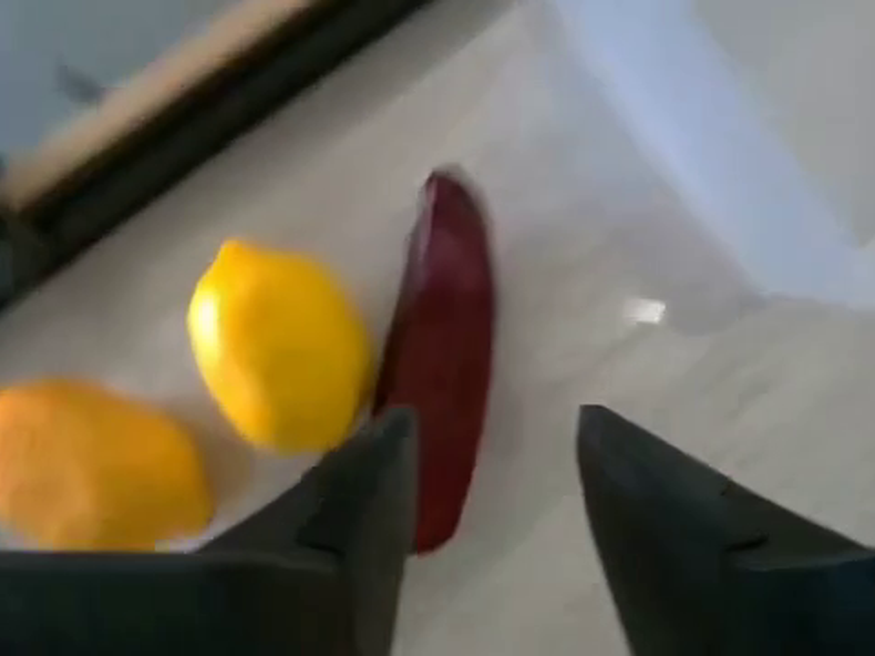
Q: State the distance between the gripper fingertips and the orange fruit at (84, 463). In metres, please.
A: Looks like 0.129 m.
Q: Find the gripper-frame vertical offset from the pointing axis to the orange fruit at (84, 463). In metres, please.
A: It's 0.036 m down in the gripper's frame.
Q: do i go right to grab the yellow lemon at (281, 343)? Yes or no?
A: no
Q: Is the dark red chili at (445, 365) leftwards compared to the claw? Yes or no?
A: yes
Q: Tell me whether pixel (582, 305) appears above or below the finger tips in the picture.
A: Pixel (582, 305) appears above the finger tips in the picture.
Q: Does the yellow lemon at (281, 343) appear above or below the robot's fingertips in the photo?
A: The yellow lemon at (281, 343) appears above the robot's fingertips in the photo.
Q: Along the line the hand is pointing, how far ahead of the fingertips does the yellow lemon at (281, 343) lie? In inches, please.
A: 2.4 in forward.
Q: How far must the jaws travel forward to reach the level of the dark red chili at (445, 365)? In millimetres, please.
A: It's 75 mm.
